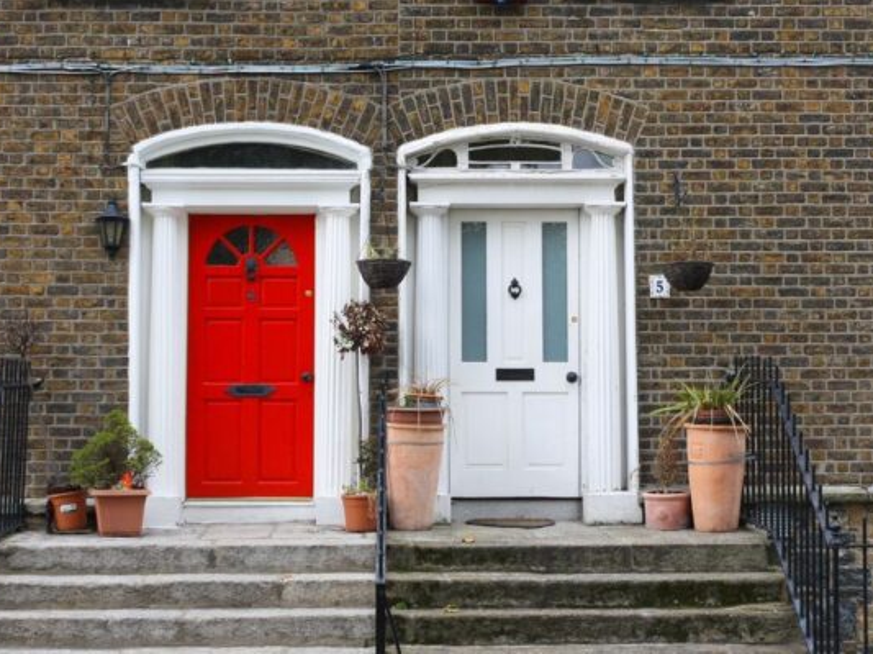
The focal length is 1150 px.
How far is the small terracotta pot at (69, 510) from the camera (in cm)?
754.3
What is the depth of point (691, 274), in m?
7.680
